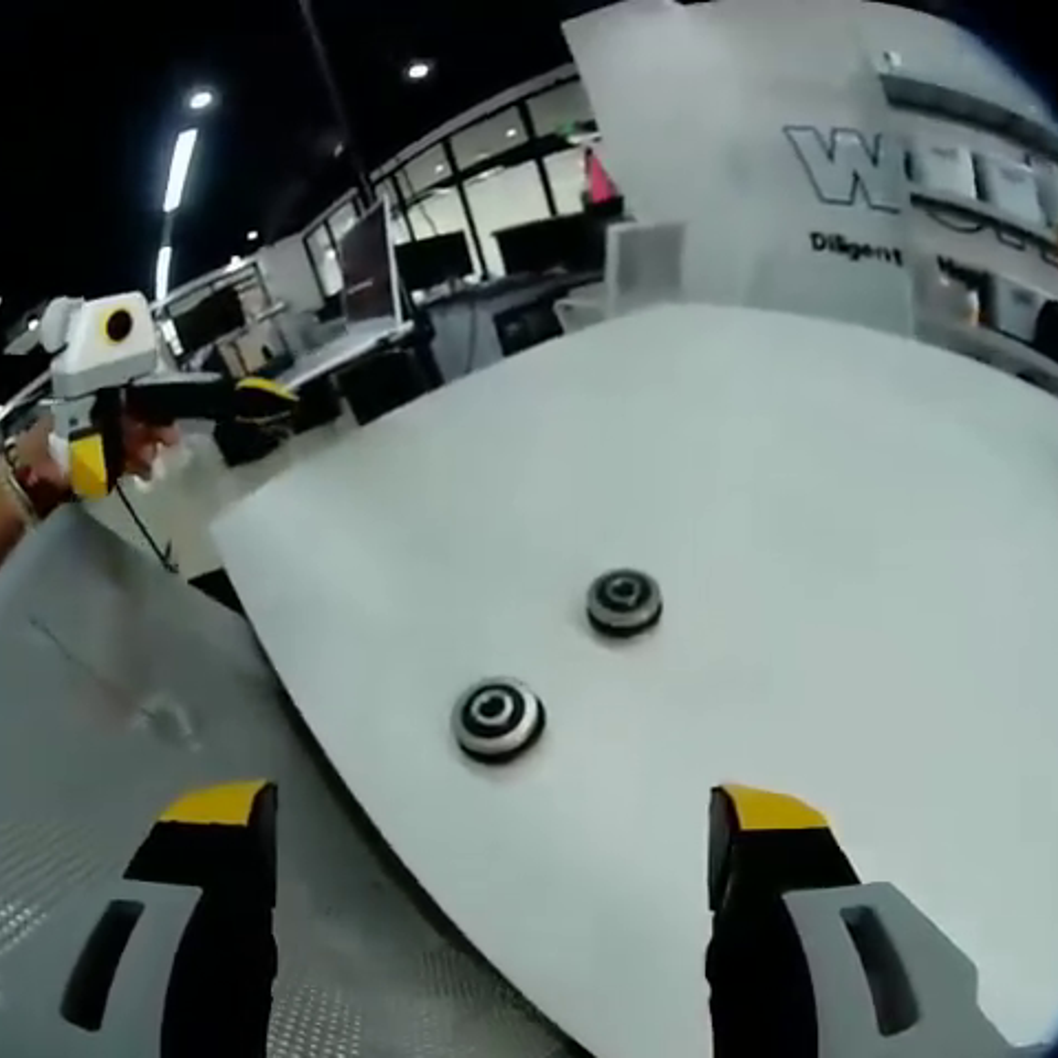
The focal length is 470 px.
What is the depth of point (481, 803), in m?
0.19
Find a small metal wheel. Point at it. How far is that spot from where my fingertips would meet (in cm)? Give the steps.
Where the fingertips would meet: pixel (507, 774), depth ≈ 12.5 cm
Small metal wheel: pixel (499, 717), depth ≈ 20.3 cm
Ahead = object depth − fingertip depth = 20.3 − 12.5 = 7.8 cm
Right of the fingertips ≈ -0.1 cm
Down from the fingertips ≈ 0.9 cm
Total distance = √(ahead² + right² + down²) = √(7.8² + (-0.1)² + 0.9²) = 7.9 cm
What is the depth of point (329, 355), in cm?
72.5
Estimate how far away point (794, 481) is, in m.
0.32
